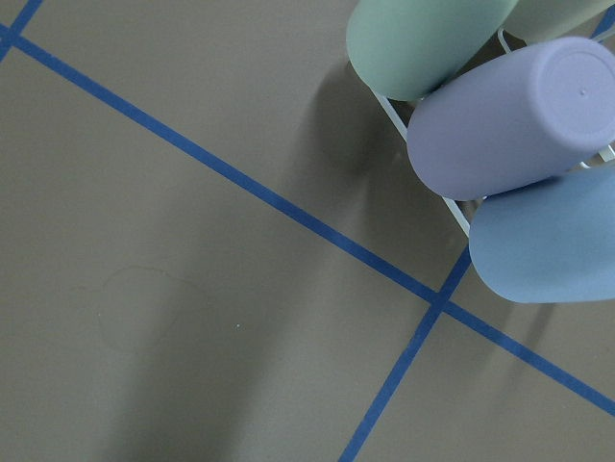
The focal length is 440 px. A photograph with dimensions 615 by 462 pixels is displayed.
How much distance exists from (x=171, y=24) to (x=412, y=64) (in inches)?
8.07

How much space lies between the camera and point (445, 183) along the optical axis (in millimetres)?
273

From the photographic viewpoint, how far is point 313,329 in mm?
344

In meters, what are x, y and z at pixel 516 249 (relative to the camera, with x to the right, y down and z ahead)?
(0.116, 0.011, 0.245)

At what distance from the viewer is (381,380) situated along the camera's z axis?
34.4 centimetres

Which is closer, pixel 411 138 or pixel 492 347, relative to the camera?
pixel 411 138

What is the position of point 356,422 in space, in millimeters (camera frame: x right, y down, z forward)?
(37, 148, 342)

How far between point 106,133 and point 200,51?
0.322ft

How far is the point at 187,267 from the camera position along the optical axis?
0.34m

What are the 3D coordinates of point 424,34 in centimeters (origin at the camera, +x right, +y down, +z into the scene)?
(6.2, -10.4, 23.6)

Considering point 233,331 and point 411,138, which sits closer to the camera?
point 411,138

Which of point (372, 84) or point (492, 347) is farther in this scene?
point (492, 347)

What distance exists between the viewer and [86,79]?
13.75 inches

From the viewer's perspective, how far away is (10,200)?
0.34m

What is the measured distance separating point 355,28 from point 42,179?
0.26 meters

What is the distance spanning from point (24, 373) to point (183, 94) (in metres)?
0.25

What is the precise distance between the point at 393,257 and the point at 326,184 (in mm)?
78

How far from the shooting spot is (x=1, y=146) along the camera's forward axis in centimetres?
34.6

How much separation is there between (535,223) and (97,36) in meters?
0.34

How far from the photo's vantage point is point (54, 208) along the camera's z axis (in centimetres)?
34.4

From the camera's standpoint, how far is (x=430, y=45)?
242mm
